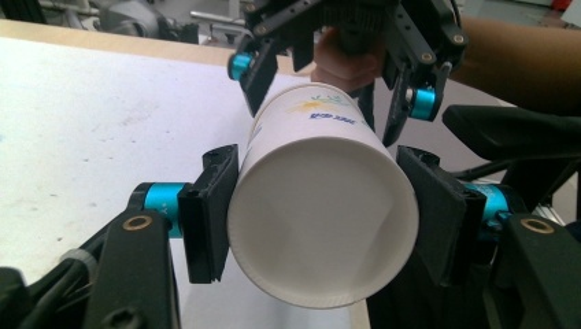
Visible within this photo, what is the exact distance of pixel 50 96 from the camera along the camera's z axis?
1.064ft

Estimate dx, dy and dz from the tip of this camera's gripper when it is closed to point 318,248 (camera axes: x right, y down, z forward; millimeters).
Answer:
(-2, 17, -29)

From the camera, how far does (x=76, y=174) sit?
246 mm

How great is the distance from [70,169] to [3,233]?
0.066 metres

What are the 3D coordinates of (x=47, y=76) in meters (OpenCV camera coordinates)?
(-0.294, -0.106, 0.356)

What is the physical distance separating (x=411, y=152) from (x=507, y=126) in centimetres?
29.5

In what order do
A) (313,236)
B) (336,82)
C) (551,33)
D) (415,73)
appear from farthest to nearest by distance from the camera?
1. (551,33)
2. (336,82)
3. (415,73)
4. (313,236)

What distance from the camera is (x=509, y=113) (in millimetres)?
342

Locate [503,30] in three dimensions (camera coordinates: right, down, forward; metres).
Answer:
(0.201, -0.126, 0.278)

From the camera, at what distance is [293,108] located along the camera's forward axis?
10.4 centimetres

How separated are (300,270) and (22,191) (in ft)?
0.828

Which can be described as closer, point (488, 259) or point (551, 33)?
point (488, 259)

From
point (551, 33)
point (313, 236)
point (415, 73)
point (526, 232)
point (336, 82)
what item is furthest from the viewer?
point (551, 33)

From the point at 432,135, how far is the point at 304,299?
159.4 cm

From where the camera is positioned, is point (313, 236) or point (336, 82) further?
point (336, 82)

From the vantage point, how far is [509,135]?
307 mm

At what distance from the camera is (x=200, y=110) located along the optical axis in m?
0.342

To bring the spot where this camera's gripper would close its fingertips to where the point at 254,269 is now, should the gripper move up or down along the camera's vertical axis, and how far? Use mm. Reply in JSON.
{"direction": "down", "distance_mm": 23}

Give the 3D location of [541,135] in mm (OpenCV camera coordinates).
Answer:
(272, -32, 319)

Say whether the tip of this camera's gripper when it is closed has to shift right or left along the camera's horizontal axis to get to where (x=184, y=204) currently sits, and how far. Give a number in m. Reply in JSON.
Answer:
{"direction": "left", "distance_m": 0.036}

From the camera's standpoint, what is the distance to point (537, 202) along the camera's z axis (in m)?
0.413

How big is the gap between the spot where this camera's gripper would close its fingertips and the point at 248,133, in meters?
0.219

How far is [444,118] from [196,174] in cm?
27.0

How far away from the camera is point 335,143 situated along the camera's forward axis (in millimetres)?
78

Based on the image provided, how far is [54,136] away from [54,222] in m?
0.109

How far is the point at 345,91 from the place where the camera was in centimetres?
23.8
